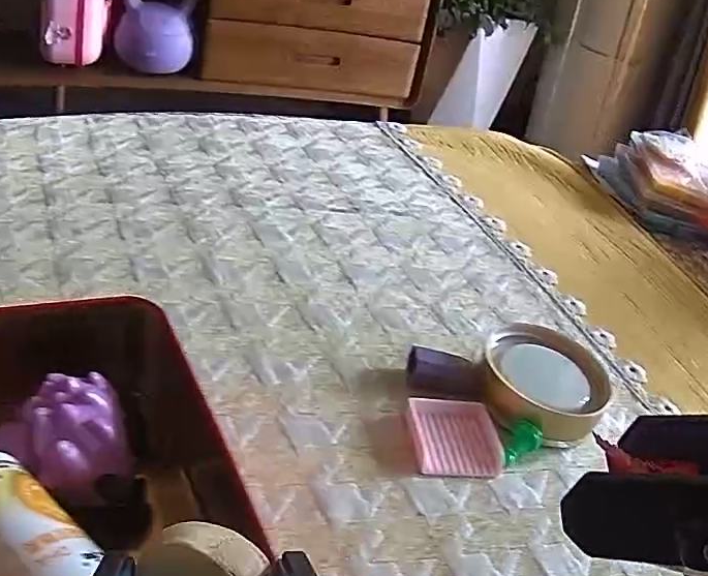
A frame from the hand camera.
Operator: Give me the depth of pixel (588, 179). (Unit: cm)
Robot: 74.0
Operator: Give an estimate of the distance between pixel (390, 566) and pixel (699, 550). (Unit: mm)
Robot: 190
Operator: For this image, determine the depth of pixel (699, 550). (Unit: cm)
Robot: 13.4
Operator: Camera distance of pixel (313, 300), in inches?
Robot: 18.0
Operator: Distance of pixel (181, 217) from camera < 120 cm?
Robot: Yes.
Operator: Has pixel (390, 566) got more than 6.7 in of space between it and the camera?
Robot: Yes.
